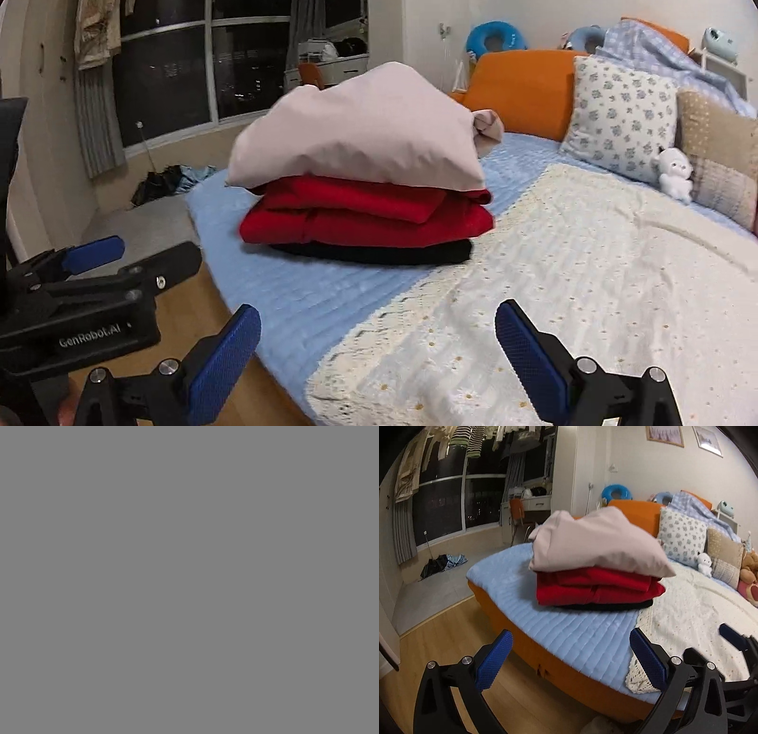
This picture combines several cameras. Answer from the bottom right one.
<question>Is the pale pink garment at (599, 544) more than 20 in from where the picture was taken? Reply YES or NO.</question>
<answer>NO</answer>
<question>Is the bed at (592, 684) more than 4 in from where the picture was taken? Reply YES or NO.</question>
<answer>YES</answer>
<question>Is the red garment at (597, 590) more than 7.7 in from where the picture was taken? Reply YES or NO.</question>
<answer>YES</answer>
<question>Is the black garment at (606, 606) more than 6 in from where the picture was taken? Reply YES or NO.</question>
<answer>YES</answer>
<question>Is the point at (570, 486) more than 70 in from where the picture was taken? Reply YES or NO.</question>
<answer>NO</answer>
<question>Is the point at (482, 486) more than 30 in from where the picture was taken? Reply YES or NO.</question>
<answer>YES</answer>
